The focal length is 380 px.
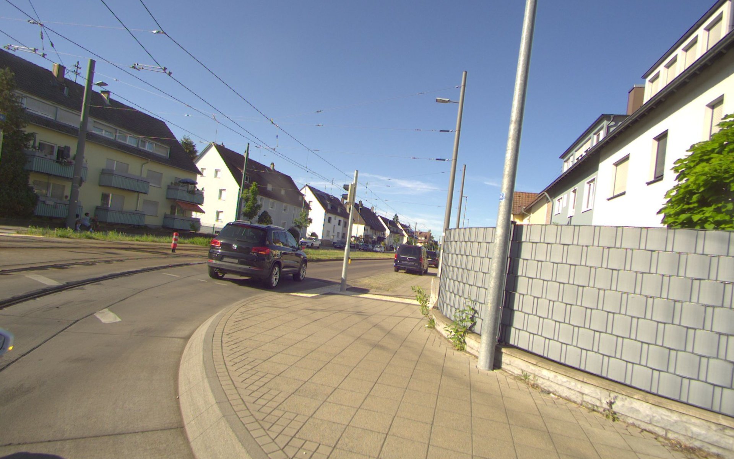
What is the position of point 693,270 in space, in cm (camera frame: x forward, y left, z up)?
(319, -274, -25)

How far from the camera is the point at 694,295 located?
3183mm

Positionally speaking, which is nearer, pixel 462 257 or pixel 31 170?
pixel 462 257

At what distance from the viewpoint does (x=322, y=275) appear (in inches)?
647

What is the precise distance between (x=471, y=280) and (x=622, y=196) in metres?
11.7

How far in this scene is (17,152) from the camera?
21743 mm

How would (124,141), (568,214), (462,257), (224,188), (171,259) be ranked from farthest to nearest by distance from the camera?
(224,188) > (124,141) > (568,214) > (171,259) > (462,257)

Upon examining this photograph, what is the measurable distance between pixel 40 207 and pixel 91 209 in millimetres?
4856

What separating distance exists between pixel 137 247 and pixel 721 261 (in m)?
18.6

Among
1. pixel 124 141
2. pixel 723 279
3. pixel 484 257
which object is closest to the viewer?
pixel 723 279

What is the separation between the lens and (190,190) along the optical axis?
134 ft

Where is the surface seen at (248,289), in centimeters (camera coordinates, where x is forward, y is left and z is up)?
(985, 313, -124)

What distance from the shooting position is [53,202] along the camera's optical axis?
86.6 ft

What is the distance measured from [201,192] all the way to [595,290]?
42.8m

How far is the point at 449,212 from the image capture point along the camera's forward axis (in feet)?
58.8

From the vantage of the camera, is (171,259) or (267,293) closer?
(267,293)

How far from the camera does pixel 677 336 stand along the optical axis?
127 inches

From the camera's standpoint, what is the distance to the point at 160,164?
3642 cm

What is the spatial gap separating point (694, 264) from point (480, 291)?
2387 millimetres

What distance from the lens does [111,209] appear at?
3077cm

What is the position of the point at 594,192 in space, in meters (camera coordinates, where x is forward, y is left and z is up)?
(17.48, -10.48, 2.10)

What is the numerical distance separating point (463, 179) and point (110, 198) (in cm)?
3160

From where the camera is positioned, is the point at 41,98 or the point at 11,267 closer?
the point at 11,267
